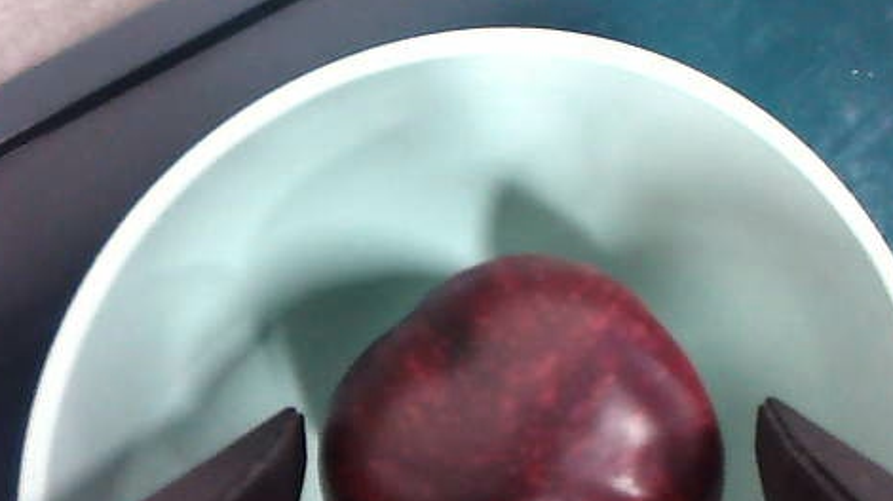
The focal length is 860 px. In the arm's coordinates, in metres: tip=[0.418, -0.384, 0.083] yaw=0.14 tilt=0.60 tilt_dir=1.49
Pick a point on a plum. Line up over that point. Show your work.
Plum: at (521, 460)
Where the gripper would land: (541, 428)
Offset right in the image ≈ -0.005 m
Offset up in the image ≈ -0.004 m
Image right, in the arm's axes = (cos(yaw), sin(yaw)) = (cos(0.14), sin(0.14)) = (0.990, 0.140)
Image up, in the arm's axes = (-sin(yaw), cos(yaw)) = (-0.140, 0.990)
Move = offset right · image right + offset up · image up = -0.005 · (0.990, 0.140) + (-0.004) · (-0.140, 0.990) = (-0.004, -0.005) m
Goal = tip + move = (0.418, -0.384) + (-0.004, -0.005) = (0.414, -0.389) m
Distance to move = √((-0.004)² + (-0.005)²) = 0.006 m
Lined up to begin with (within 0.02 m)? 0.006 < 0.02, so yes
